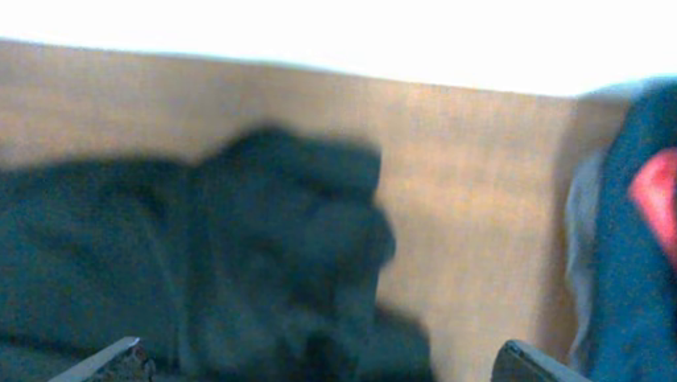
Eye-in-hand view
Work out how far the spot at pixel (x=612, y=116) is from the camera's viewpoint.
40.6cm
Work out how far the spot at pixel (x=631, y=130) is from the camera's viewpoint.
34.5cm
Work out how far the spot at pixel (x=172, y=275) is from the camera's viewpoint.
39.4cm
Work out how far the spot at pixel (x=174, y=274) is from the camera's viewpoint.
39.4cm
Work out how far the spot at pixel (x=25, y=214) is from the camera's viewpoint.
44.2cm
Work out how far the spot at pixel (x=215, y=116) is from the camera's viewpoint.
46.8cm
